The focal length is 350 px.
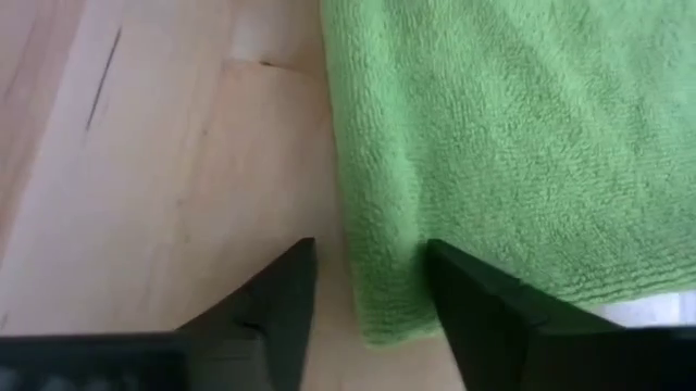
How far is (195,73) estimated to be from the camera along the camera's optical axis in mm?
100

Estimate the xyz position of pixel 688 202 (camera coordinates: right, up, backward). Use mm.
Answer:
(119, -3, -122)

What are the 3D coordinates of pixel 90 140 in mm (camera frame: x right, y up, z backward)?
(-67, 14, -92)

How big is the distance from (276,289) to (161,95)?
6.5 cm

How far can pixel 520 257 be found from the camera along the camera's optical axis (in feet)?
0.37

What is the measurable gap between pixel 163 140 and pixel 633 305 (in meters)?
0.16

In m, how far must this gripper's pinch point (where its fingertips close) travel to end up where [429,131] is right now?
0.04

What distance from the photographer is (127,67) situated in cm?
9.7

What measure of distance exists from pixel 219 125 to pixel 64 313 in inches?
2.39

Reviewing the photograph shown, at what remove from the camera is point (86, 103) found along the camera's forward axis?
0.306ft

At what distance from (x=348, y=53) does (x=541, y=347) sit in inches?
3.58

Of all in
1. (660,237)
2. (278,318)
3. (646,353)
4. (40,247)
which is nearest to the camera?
(646,353)

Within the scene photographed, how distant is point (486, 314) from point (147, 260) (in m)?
0.08

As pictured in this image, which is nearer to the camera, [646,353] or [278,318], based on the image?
[646,353]

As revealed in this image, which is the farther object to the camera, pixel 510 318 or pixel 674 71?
pixel 674 71

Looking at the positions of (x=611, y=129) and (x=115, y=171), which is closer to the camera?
(x=115, y=171)

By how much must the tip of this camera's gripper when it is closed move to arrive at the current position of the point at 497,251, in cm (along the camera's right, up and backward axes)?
(3.7, 0.1, -0.2)

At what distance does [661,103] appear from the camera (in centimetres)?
12.9

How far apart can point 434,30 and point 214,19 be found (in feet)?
0.23

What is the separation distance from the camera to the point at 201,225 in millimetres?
95

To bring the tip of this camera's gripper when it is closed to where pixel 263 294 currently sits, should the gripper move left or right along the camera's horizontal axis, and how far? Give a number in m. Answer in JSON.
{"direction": "left", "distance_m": 0.027}

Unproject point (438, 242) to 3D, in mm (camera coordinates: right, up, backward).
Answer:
(27, -14, -104)

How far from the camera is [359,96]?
0.352ft

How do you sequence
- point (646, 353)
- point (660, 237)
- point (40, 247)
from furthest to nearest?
point (660, 237), point (40, 247), point (646, 353)

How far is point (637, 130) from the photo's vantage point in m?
0.13

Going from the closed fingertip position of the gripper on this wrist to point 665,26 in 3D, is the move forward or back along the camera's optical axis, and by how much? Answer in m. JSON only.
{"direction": "forward", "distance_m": 0.024}

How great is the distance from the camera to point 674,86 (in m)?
0.13
